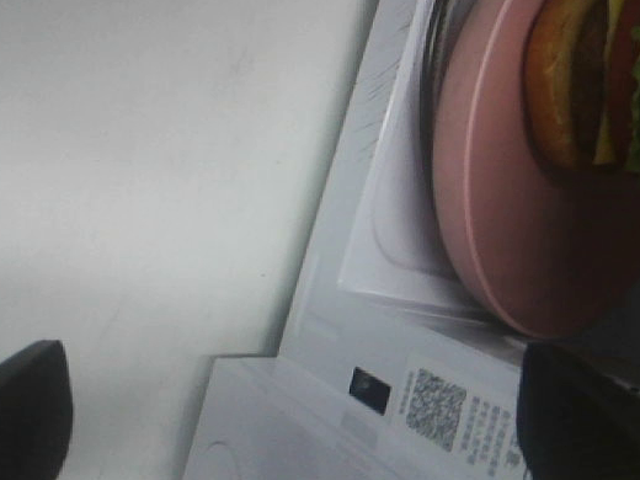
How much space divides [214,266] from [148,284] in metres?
0.033

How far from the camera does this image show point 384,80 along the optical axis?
0.281 meters

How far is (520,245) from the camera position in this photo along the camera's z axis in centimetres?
32.8

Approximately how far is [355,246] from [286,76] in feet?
0.297

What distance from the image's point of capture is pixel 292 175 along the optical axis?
30.9 centimetres

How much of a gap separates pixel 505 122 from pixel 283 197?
0.381ft

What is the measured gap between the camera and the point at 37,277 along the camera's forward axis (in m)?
0.243

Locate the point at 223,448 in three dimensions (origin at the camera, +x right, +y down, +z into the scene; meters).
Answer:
(-0.042, 0.091, 0.270)

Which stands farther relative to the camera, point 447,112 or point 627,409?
point 447,112

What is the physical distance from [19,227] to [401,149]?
0.167 m

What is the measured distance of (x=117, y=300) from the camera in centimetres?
26.6

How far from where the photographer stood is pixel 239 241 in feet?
0.976

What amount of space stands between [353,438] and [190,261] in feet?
0.380

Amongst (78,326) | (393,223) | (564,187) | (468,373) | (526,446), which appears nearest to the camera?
(526,446)

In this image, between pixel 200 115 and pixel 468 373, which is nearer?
pixel 468 373

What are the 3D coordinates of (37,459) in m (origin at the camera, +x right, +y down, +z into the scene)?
(-0.048, 0.037, 0.104)

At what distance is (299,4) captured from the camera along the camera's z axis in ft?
0.961

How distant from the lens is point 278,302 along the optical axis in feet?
1.040

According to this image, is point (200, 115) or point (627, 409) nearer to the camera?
point (627, 409)

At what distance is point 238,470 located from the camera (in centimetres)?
25.9

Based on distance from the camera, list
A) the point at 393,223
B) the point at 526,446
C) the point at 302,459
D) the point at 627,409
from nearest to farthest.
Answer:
the point at 627,409 → the point at 526,446 → the point at 302,459 → the point at 393,223

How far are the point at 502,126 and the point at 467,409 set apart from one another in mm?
171

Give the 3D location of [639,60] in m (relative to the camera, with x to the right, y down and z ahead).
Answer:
(0.132, -0.074, 0.260)
